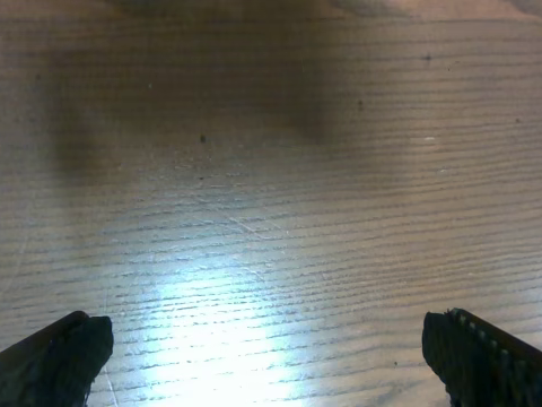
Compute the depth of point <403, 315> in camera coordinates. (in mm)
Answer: 185 mm
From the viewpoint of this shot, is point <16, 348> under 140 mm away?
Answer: Yes
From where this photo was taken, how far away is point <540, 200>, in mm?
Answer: 193 mm
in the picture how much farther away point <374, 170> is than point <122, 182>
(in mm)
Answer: 25 mm
